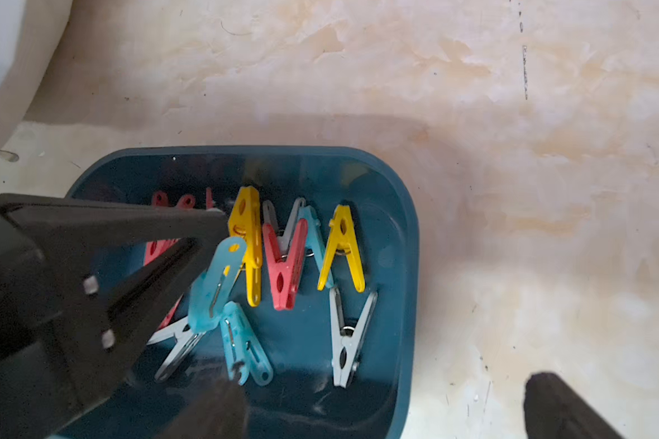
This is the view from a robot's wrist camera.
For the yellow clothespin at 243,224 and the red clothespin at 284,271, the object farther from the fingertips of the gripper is the yellow clothespin.
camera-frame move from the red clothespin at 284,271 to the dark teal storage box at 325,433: 1.1in right, 3.5in down and 0.6in back
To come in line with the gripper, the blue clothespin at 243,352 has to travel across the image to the right.
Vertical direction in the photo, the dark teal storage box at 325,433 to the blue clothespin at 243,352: up.
